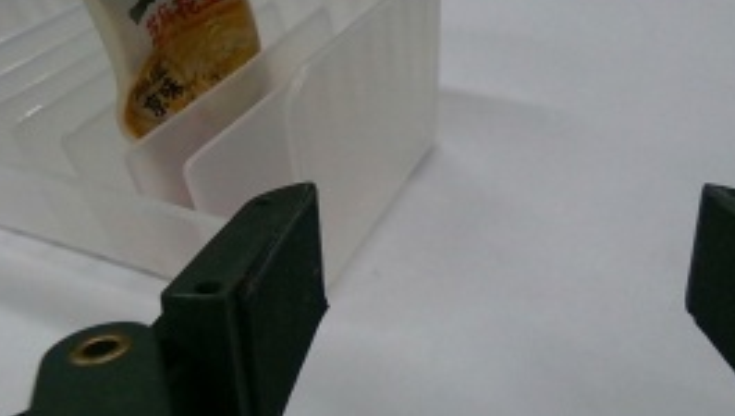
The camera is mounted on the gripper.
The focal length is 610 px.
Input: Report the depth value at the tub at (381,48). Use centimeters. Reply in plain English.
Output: I'd say 20.5 centimetres.
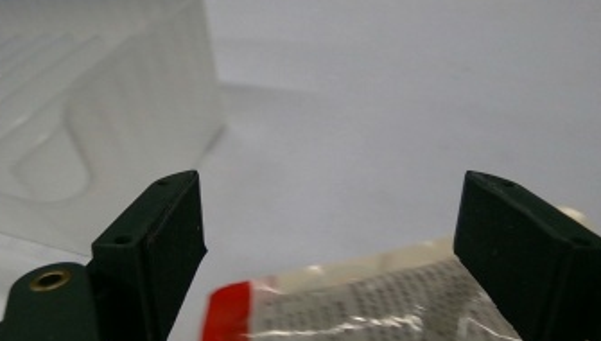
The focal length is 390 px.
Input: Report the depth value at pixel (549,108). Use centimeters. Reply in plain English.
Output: I'd say 24.3 centimetres.
